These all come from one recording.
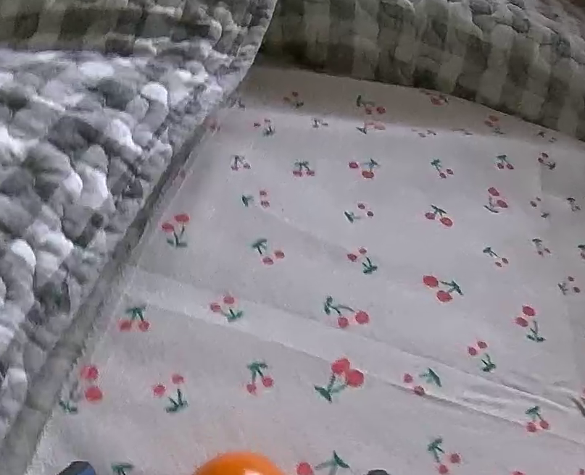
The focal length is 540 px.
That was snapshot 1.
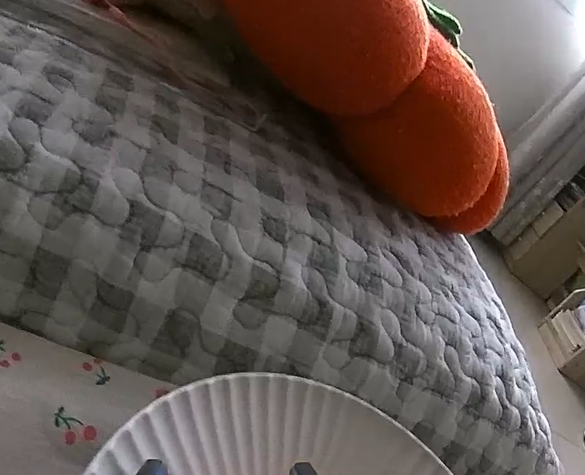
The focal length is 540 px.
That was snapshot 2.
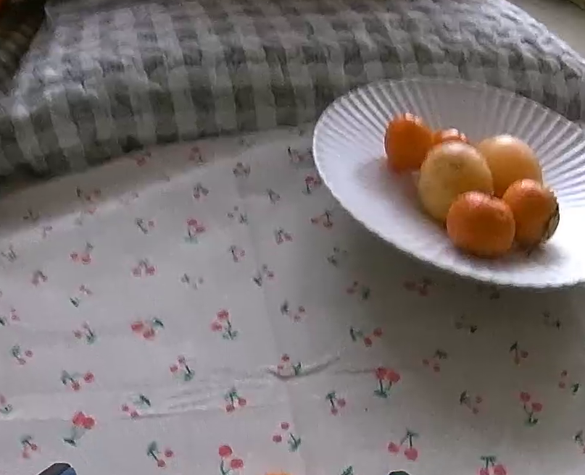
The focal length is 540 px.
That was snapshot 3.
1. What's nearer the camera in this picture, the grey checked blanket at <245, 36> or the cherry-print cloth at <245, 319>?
the cherry-print cloth
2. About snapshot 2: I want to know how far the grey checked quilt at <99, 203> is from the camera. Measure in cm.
21.0 cm from the camera.
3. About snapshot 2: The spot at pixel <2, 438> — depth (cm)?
The camera is 16.3 cm from the spot at pixel <2, 438>.
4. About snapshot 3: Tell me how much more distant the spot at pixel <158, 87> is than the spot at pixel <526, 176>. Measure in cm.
By about 7.3 cm.
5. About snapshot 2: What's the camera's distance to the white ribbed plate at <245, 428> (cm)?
The camera is 19.4 cm from the white ribbed plate at <245, 428>.
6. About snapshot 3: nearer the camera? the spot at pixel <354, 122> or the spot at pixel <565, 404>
The closer one is the spot at pixel <565, 404>.
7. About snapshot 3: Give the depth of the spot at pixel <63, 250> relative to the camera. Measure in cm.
32.5 cm or so.
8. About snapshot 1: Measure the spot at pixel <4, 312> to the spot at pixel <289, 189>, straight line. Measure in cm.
About 14.2 cm apart.
